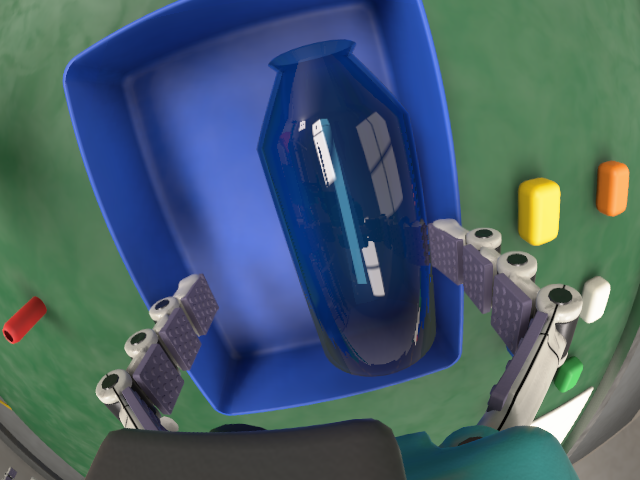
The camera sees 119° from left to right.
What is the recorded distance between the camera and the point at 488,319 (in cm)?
23.4

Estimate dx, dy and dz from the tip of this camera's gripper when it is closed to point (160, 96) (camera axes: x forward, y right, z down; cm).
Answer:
(0.1, -9.3, -9.6)

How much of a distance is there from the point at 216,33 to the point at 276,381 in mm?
217

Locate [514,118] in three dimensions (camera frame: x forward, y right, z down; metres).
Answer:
(0.171, 0.133, -0.083)

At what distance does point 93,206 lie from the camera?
0.174m

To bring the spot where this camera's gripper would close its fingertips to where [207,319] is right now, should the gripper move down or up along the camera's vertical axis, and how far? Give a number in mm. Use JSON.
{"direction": "down", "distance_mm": 26}

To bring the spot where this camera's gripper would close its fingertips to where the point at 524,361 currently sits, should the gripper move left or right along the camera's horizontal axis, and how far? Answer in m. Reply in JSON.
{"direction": "right", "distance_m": 0.047}

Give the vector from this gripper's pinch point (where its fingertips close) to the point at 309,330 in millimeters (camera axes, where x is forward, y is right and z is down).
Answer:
(68, -8, 52)

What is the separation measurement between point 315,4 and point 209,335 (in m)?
0.214

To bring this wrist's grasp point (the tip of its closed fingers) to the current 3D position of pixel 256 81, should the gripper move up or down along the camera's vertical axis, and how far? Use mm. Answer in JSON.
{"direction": "up", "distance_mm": 100}

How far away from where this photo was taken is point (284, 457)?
2.0cm

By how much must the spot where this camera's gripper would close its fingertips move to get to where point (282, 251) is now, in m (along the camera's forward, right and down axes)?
(0.043, -0.023, -0.006)

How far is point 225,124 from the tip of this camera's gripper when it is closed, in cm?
9.5

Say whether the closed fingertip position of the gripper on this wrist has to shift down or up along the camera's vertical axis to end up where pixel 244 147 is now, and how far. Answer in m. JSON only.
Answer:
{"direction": "up", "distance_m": 0.065}

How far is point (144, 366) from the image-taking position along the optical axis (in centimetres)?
8.8

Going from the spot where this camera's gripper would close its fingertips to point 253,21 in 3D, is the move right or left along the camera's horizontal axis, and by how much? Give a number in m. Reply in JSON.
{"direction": "left", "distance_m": 0.036}

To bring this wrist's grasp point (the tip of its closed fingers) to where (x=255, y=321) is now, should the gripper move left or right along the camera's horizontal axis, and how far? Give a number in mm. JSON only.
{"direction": "left", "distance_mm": 46}

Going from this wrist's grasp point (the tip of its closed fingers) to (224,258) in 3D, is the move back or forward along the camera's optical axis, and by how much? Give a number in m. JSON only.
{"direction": "forward", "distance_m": 0.042}

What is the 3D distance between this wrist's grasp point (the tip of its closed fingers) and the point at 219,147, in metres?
0.089

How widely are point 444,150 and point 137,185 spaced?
15.9cm
